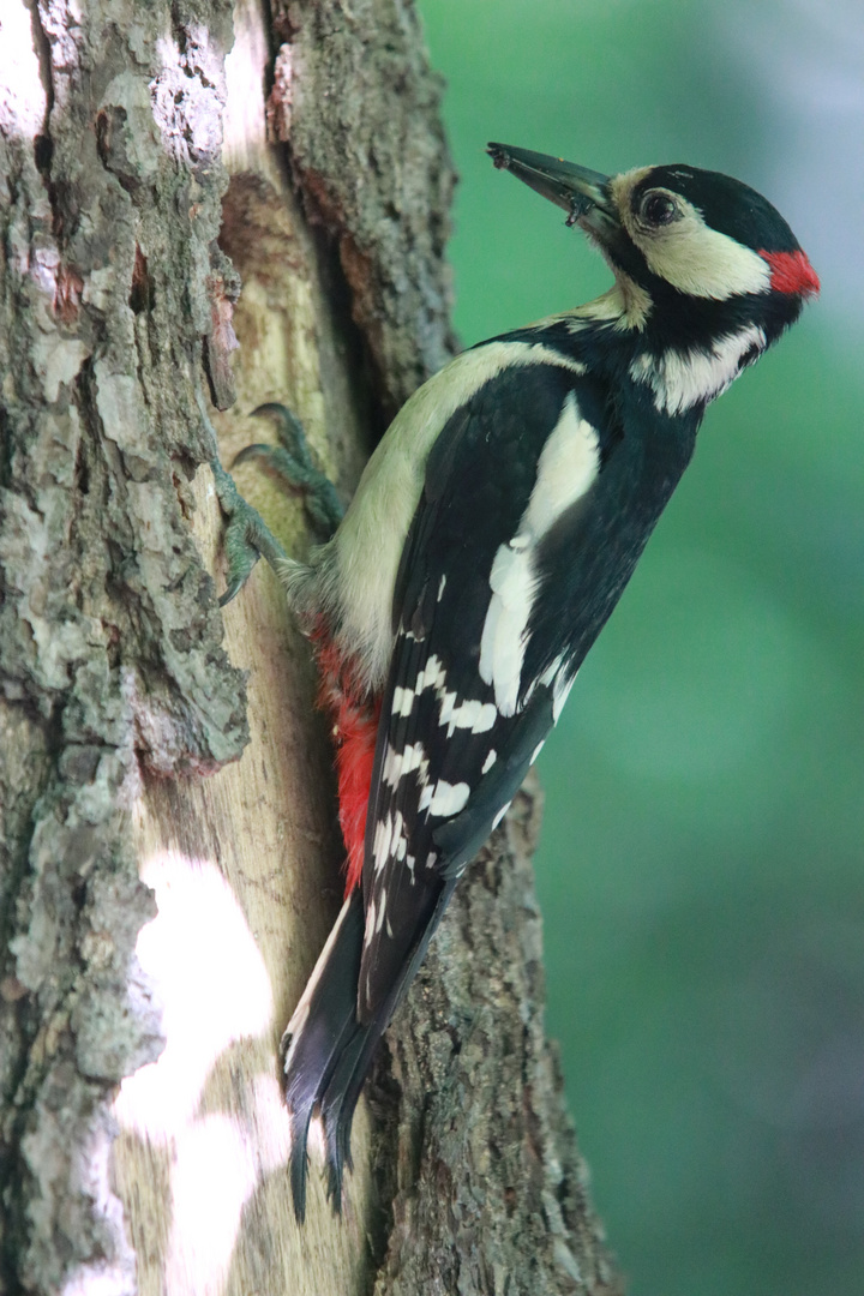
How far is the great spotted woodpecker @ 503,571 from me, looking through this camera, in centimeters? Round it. Roughly 30 cm from the viewpoint.
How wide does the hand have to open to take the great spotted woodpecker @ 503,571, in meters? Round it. 0.07 m wide.
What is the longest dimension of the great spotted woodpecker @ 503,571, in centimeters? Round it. About 22 cm, I think.
